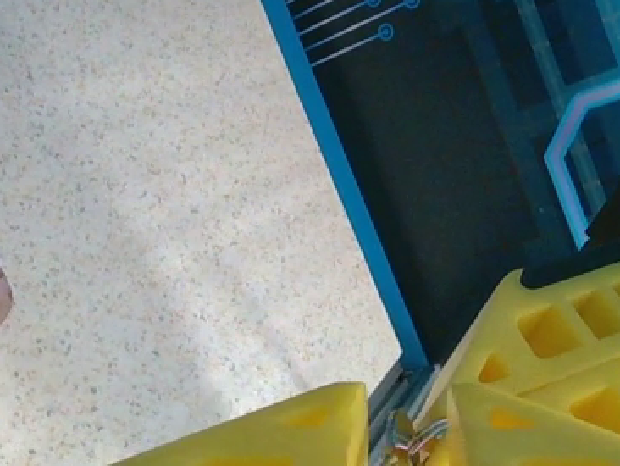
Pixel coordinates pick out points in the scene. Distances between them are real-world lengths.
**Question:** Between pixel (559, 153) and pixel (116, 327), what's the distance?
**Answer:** About 43.3cm.

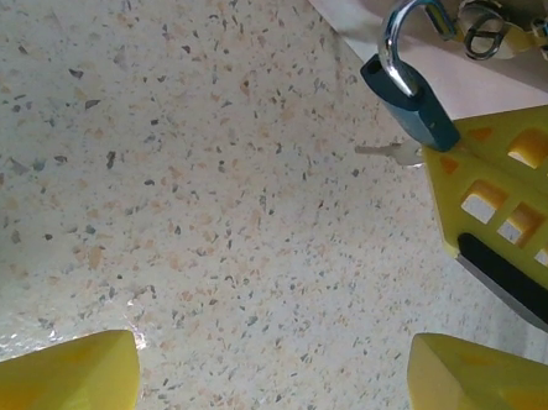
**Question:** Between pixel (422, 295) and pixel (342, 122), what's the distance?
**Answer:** About 12.1cm.

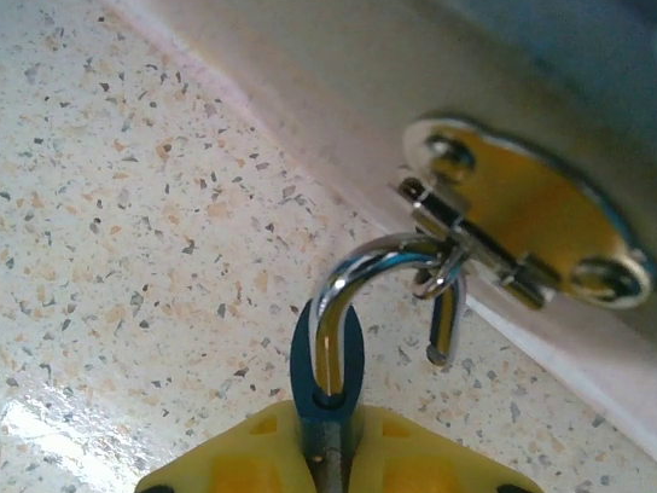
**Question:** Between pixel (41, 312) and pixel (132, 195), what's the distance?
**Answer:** About 3.6cm.

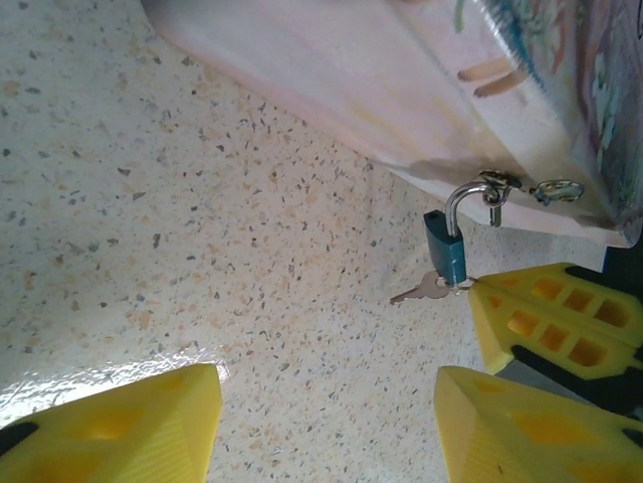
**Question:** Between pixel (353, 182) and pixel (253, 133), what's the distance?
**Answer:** About 5.5cm.

